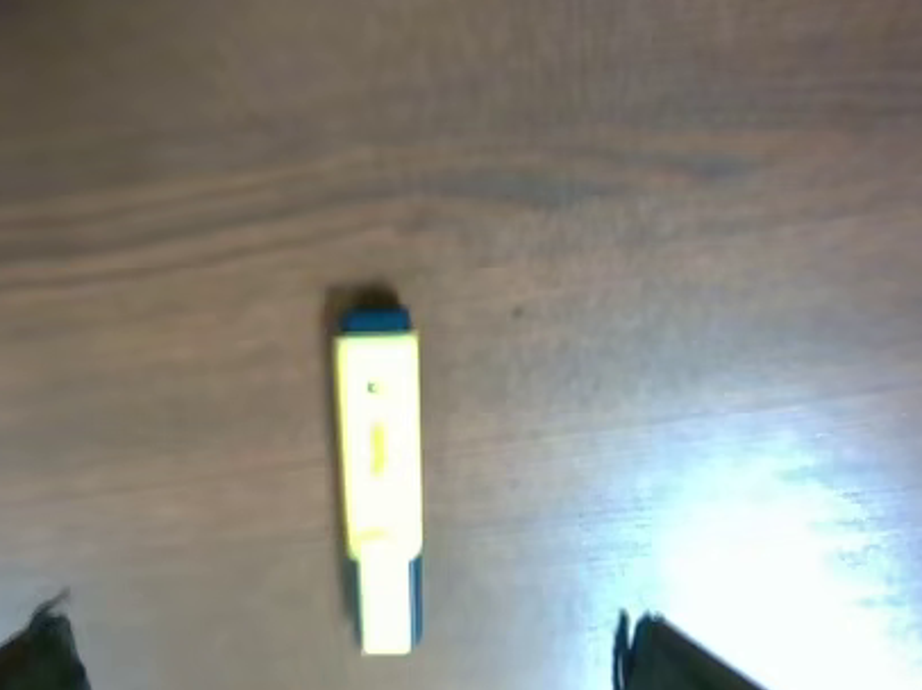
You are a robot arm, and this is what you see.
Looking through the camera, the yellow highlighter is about 232 millimeters away.
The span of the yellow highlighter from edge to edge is 25 millimeters.
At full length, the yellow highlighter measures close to 120 millimeters.
